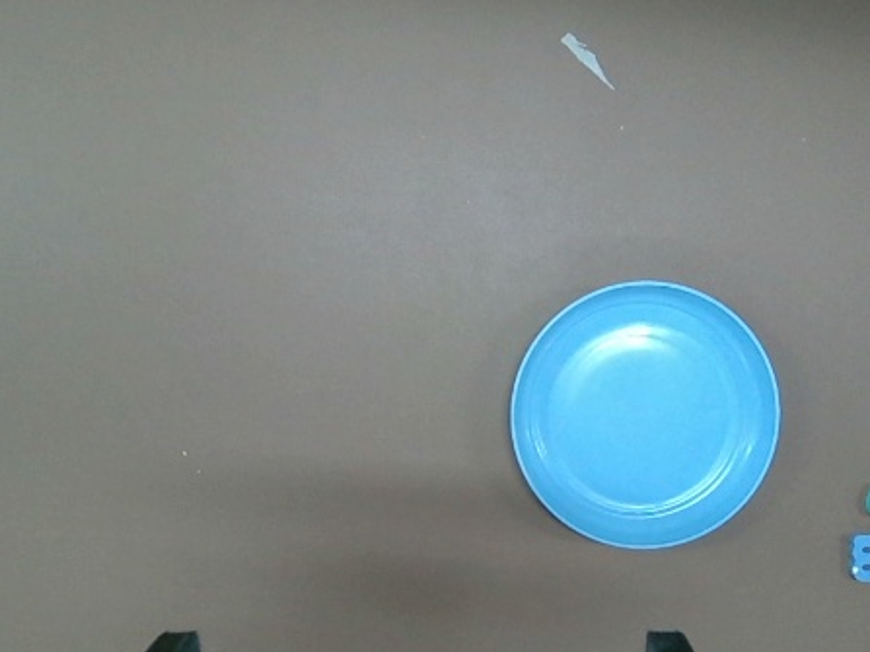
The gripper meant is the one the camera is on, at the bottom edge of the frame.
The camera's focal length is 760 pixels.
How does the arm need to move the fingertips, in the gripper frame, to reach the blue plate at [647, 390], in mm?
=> right 140 mm, then up 8 mm, then forward 402 mm
